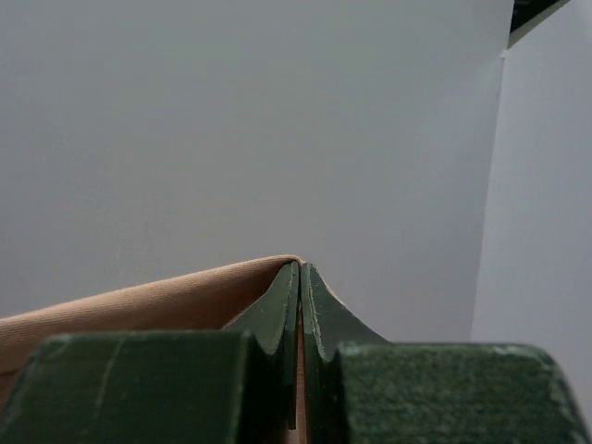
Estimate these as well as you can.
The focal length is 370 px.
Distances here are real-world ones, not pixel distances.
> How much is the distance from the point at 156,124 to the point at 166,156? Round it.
It's about 6 cm.
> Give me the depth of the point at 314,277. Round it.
Maybe 13 cm.
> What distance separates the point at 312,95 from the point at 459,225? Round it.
Roughly 37 cm in a straight line.
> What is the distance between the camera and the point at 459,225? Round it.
About 70 cm.
